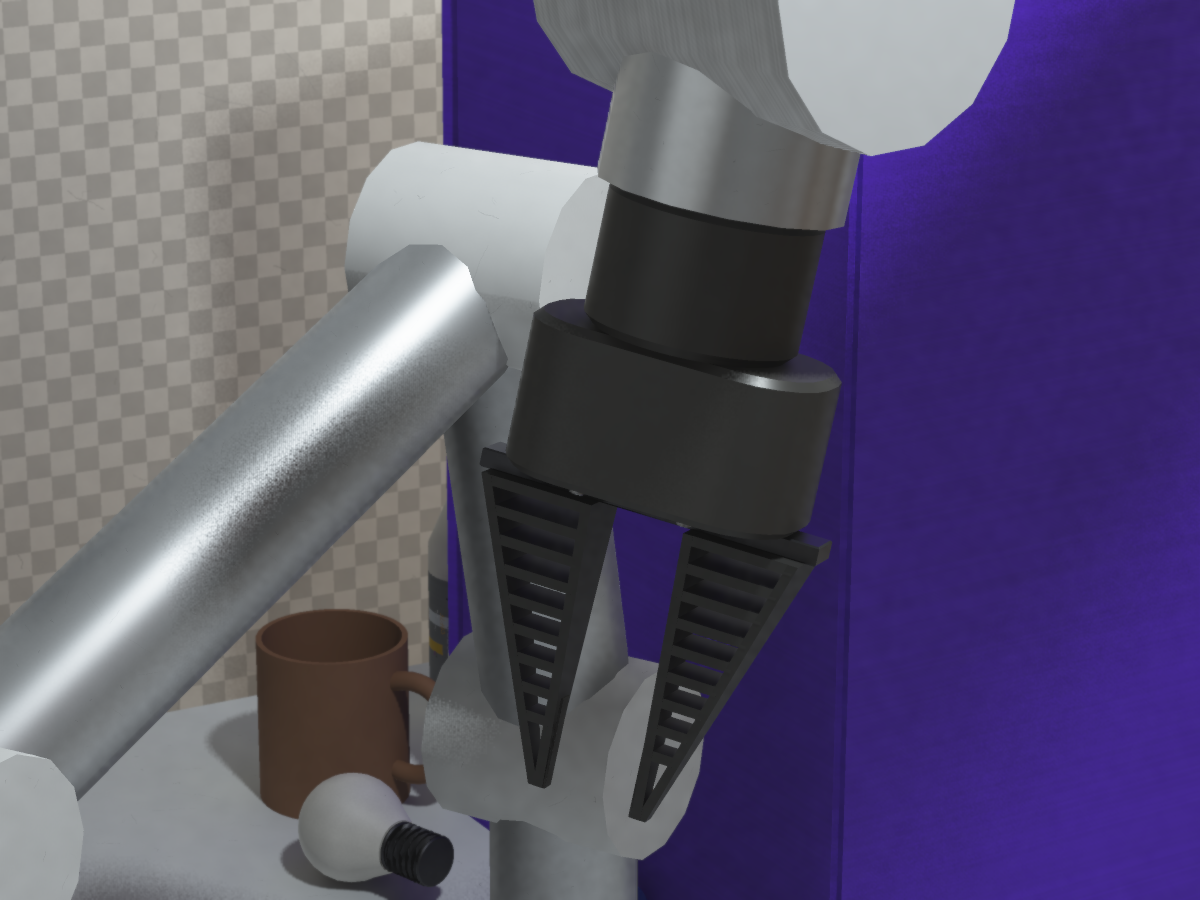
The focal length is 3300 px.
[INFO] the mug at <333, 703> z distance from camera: 1.64 m
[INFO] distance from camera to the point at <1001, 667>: 1.40 m
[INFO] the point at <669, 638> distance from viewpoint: 0.97 m
